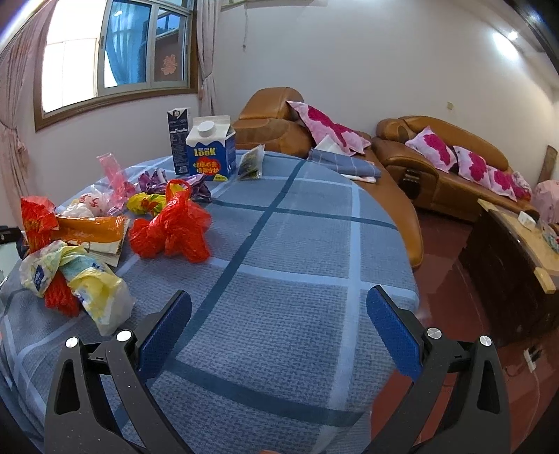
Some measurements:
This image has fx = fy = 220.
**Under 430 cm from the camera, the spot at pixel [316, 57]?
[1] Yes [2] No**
1

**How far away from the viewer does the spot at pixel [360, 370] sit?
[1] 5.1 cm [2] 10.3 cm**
2

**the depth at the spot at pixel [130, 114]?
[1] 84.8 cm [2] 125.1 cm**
2

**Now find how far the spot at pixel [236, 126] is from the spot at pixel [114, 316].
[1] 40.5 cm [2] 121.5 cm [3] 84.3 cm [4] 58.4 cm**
2

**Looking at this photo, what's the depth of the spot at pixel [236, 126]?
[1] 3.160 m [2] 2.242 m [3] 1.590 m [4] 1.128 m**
4

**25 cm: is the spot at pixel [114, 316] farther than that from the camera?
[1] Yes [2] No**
2

